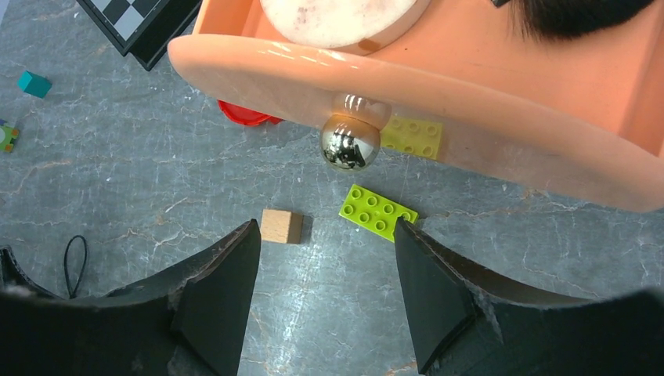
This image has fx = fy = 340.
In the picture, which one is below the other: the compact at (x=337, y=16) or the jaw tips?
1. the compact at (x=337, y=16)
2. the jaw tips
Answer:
2.
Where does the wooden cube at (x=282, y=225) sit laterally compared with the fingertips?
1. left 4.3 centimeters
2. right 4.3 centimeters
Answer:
1.
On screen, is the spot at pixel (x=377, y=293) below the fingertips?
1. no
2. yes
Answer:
2.
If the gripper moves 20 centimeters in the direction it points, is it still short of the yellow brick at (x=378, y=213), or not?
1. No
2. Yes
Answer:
1.
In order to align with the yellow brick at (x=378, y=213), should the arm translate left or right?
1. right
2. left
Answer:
1.
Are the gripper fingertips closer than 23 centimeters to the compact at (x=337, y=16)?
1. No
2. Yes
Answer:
2.
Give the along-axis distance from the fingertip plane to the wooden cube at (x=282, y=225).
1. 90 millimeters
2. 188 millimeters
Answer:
1.
